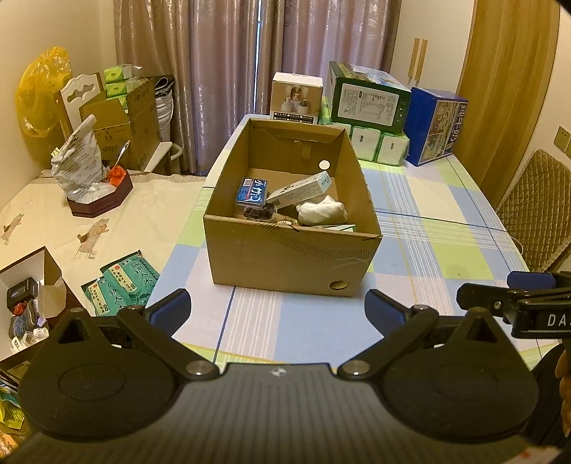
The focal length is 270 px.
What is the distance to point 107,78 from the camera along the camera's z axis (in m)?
1.05

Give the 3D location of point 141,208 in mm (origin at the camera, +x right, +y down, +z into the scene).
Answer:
(-514, -69, 907)

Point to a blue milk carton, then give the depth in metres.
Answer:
(437, 127), 0.652 metres

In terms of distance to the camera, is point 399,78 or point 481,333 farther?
point 399,78

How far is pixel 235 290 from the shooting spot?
1.247 ft

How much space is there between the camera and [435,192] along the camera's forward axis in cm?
62.9

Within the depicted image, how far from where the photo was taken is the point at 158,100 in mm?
1304

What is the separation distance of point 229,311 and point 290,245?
5.20 inches

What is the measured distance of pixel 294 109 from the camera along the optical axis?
0.67m

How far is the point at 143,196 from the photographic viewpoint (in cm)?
96.0

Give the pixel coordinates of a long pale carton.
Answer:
(300,189)

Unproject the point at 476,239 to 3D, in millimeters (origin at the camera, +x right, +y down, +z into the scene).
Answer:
(472, 30, 507)

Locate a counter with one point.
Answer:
[428, 257]

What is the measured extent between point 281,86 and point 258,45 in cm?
101.0

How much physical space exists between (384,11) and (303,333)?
1.72 metres

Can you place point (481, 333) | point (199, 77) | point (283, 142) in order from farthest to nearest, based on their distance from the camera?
point (199, 77)
point (283, 142)
point (481, 333)

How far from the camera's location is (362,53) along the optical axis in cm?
134.3

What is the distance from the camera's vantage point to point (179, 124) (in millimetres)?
1645

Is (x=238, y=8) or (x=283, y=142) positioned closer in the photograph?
(x=283, y=142)

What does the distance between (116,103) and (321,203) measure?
1.02 metres

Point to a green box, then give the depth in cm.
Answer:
(369, 96), 58.7 cm

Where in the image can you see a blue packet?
[252, 192]

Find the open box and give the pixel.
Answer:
(293, 257)
